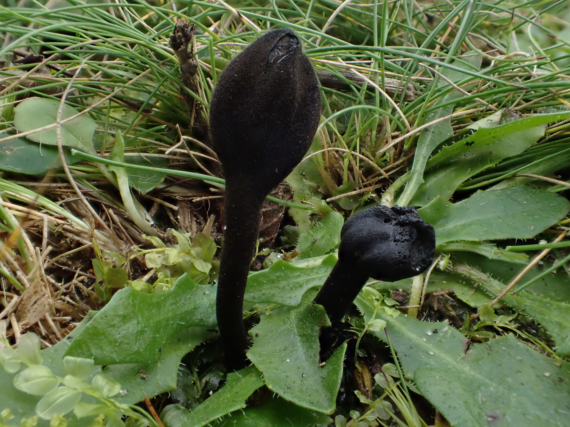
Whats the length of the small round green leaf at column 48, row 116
17 mm
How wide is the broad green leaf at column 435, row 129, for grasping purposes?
7 mm
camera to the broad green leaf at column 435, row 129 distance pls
113 mm
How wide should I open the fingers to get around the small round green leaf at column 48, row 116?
9 mm
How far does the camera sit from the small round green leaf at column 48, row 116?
107 mm
